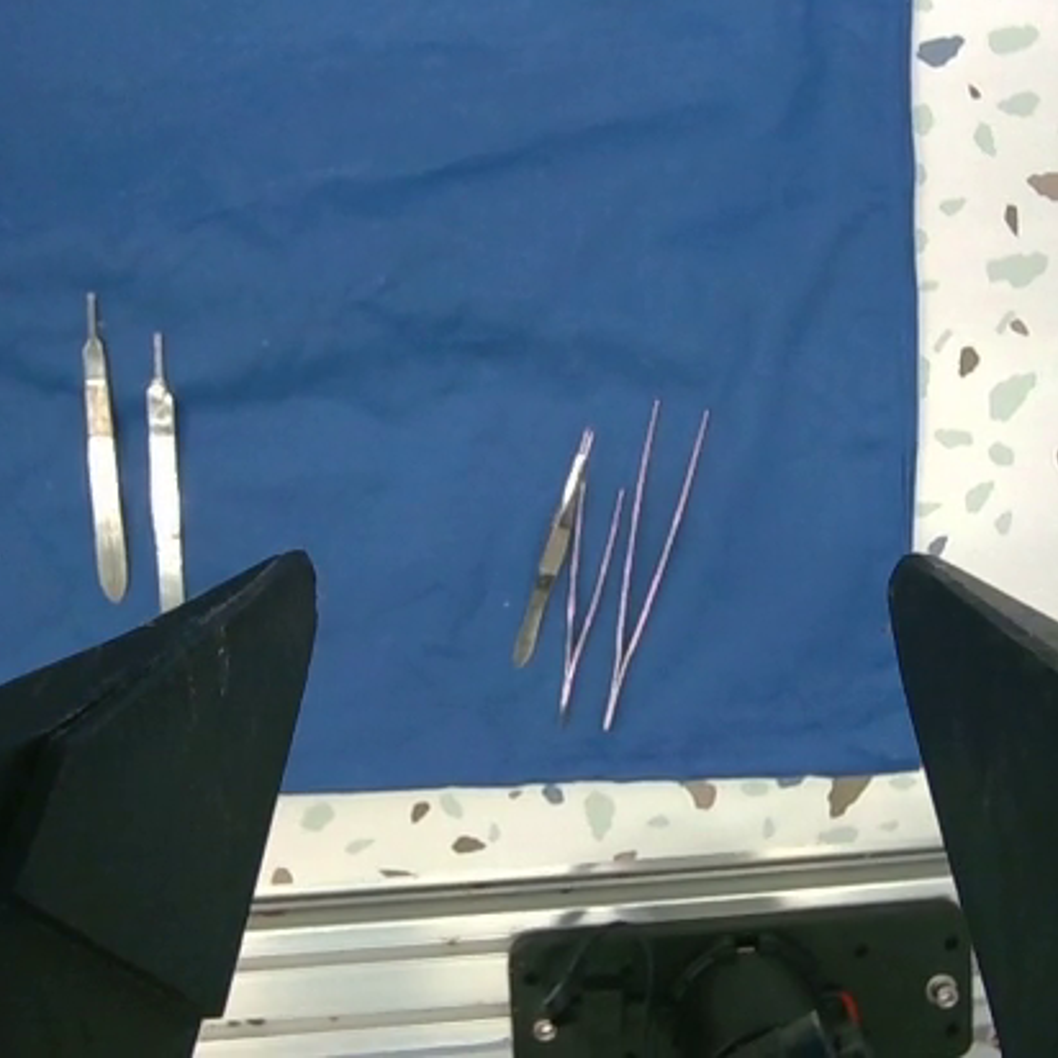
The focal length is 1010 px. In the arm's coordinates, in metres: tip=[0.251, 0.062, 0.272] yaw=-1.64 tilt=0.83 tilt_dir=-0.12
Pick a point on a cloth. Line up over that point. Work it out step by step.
Cloth: at (473, 139)
Where the gripper would land: (571, 471)
Error right in the picture ≈ -0.038 m
Error up in the picture ≈ 0.128 m
Picture right, in the arm's axes = (cos(yaw), sin(yaw)) = (cos(-1.64), sin(-1.64)) = (-0.069, -0.998)
Picture up, in the arm's axes = (-sin(yaw), cos(yaw)) = (0.998, -0.069)
Move = error right × picture right + error up × picture up = -0.038 × (-0.069, -0.998) + 0.128 × (0.998, -0.069) = (0.130, 0.029) m
New position = tip + move = (0.251, 0.062) + (0.130, 0.029) = (0.381, 0.091) m
Length of the move = √(0.130² + 0.029²) = 0.133 m
Lined up to begin with (within 0.02 m)? 0.133 ≥ 0.02, so no
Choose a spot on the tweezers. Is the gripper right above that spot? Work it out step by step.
Tweezers: at (558, 532)
Where the gripper would land: (571, 471)
Error right in the picture ≈ -0.005 m
Error up in the picture ≈ -0.024 m
Picture right, in the arm's axes = (cos(yaw), sin(yaw)) = (cos(-1.64), sin(-1.64)) = (-0.069, -0.998)
Picture up, in the arm's axes = (-sin(yaw), cos(yaw)) = (0.998, -0.069)
Move = error right × picture right + error up × picture up = -0.005 × (-0.069, -0.998) + (-0.024) × (0.998, -0.069) = (-0.024, 0.007) m
New position = tip + move = (0.251, 0.062) + (-0.024, 0.007) = (0.227, 0.069) m
Length of the move = √((-0.024)² + 0.007²) = 0.025 m
Lined up (within 0.02 m)? 0.025 ≥ 0.02, so no
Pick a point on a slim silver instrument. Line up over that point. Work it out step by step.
Slim silver instrument: at (96, 383)
Where the gripper would land: (571, 471)
Error right in the picture ≈ -0.183 m
Error up in the picture ≈ 0.033 m
Picture right, in the arm's axes = (cos(yaw), sin(yaw)) = (cos(-1.64), sin(-1.64)) = (-0.069, -0.998)
Picture up, in the arm's axes = (-sin(yaw), cos(yaw)) = (0.998, -0.069)
Move = error right × picture right + error up × picture up = -0.183 × (-0.069, -0.998) + 0.033 × (0.998, -0.069) = (0.046, 0.180) m
New position = tip + move = (0.251, 0.062) + (0.046, 0.180) = (0.297, 0.242) m
Length of the move = √(0.046² + 0.180²) = 0.186 m
Lined up to begin with (within 0.02 m)? 0.186 ≥ 0.02, so no
